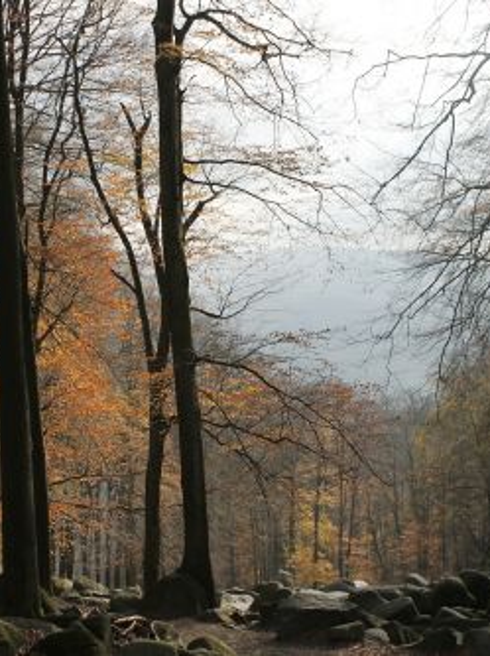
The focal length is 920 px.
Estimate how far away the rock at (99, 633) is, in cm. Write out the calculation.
Edges: (85, 617), (110, 649)
True size ≈ 37.2 cm
Size in the image = sqrt((110 - 85)^2 + (649 - 617)^2) = 41 px
Depth = focal length * true size / size in the image = 920 * 37.2 / 41 = 834.7 cm
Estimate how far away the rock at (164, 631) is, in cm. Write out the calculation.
Edges: (152, 631), (177, 631)
True size ≈ 27.5 cm
Size in the image = 177 - 152 = 25 px
Depth = focal length * true size / size in the image = 920 * 27.5 / 25 = 1012.0 cm
